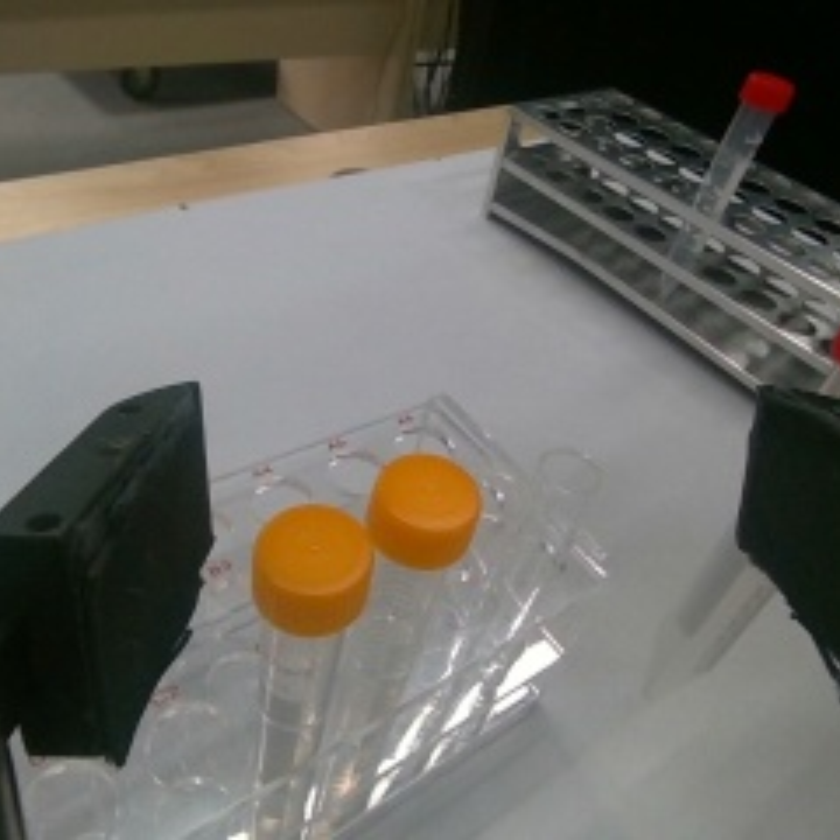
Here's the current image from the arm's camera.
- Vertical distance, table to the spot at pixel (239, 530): 6.8 cm
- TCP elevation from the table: 15.0 cm
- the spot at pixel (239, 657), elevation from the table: 6.8 cm
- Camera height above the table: 22.4 cm
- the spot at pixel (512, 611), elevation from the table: 6.7 cm
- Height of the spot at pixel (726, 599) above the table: 10.1 cm
